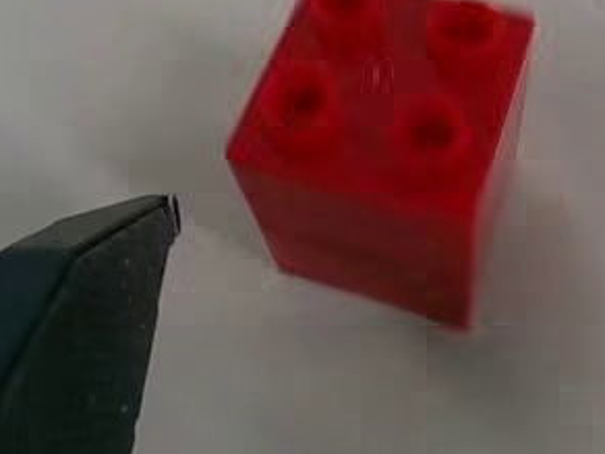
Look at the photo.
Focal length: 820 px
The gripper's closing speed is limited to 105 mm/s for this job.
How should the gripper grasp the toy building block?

The gripper should close on two opposite flat sides of the block with moderate, even force.

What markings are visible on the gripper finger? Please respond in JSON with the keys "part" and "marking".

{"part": "gripper finger", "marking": "small pale specks"}

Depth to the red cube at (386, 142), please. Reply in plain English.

Measured from the camera, the red cube at (386, 142) is 10.7 cm away.

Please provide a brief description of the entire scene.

A red toy building block rests on a plain, pale grey-white surface. A dark gripper finger enters the view from the lower left. The image is somewhat blurred, and no other distinct objects are visible.

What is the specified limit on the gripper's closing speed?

105 mm/s

